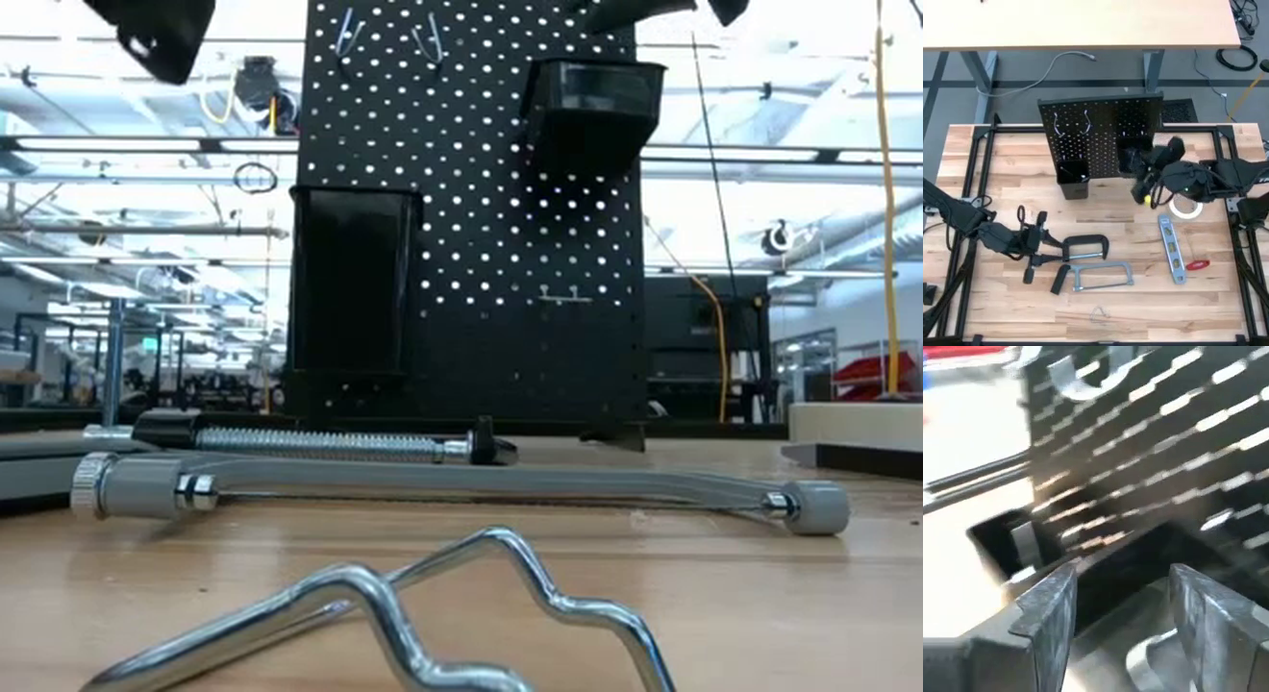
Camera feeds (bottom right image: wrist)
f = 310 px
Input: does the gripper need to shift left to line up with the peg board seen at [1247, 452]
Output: No.
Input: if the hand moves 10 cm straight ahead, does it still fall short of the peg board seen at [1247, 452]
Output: No.
